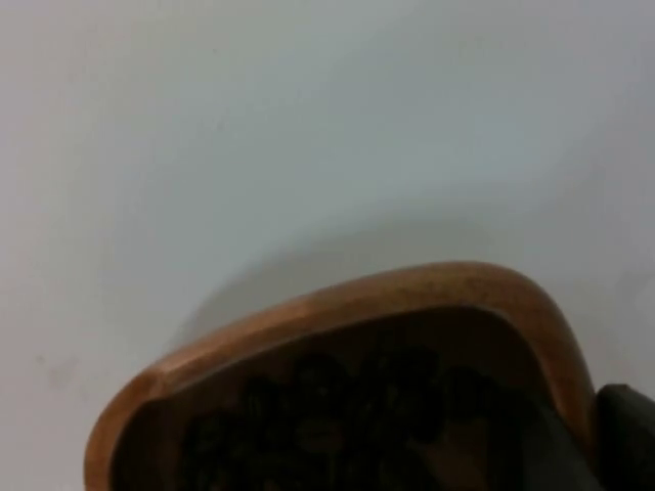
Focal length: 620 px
1. Find the real distance, not the image one, between point (501,53) and point (138,173).
(A) 0.10 meters
(B) 0.20 meters
(C) 0.05 meters
A
2. Estimate depth: point (39,315).
(A) 0.09 meters
(B) 0.16 meters
B
3. What's the depth to point (501,53)?
(A) 0.17 meters
(B) 0.31 meters
(C) 0.09 meters
(D) 0.05 meters
A
4. In this image, is point (529,191) over 0.1 meters away from the camera?
(A) Yes
(B) No
A
5. What depth does the camera see point (213,281) at?
(A) 0.16 meters
(B) 0.10 meters
(C) 0.06 meters
(D) 0.03 meters
A
6. I need to know: is point (138,173) over 0.4 meters from the camera?
(A) No
(B) Yes
A
7. For this image, determine the depth of point (239,106).
(A) 0.11 meters
(B) 0.17 meters
B
8. Guess how far point (547,235) is from the lens.
(A) 0.16 meters
(B) 0.33 meters
A
